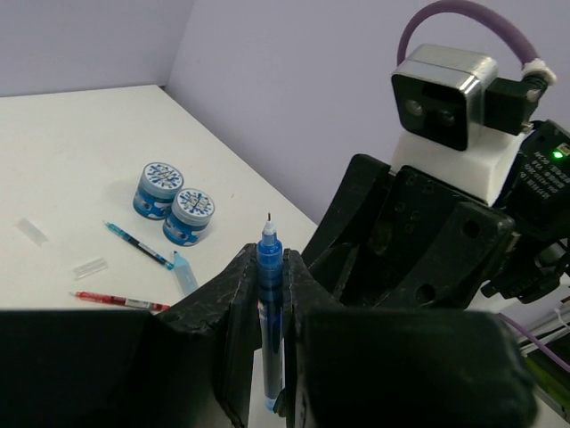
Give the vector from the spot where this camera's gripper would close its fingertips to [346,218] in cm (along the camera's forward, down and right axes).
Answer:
(3.4, -1.6, 3.8)

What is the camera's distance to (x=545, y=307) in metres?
0.675

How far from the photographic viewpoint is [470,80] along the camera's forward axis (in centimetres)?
14.5

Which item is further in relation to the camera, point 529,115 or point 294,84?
point 294,84

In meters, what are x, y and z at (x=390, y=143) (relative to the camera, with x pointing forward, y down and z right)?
(0.697, -0.148, 0.211)

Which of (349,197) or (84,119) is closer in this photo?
(349,197)

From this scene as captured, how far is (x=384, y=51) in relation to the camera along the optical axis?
640mm

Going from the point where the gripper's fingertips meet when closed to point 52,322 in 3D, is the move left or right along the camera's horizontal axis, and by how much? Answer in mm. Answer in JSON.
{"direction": "left", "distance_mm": 17}

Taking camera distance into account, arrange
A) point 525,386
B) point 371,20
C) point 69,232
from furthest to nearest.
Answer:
1. point 371,20
2. point 69,232
3. point 525,386

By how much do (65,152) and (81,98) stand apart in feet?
0.578

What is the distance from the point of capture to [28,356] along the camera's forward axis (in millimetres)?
32

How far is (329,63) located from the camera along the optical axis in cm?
69.4

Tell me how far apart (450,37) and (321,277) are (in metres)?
0.585

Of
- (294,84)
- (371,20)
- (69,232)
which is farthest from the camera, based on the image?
(294,84)

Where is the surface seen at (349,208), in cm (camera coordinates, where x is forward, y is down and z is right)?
(18.5, -0.5, 3.4)

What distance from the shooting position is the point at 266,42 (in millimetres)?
735

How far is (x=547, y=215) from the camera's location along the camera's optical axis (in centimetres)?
20.2

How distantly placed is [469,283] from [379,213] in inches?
2.32

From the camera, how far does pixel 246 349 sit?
107mm

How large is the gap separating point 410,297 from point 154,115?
0.752 m

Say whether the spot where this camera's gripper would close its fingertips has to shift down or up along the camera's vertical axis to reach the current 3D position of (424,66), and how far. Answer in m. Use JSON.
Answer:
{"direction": "up", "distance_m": 0.086}

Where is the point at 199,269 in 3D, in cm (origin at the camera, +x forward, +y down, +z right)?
(54.5, 8.2, -13.4)

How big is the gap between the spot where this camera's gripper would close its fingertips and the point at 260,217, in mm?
565

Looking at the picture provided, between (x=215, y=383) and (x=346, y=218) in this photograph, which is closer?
(x=215, y=383)

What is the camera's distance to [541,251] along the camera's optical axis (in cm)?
25.9

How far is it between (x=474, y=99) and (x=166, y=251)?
0.481 metres

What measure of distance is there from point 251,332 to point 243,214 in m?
0.572
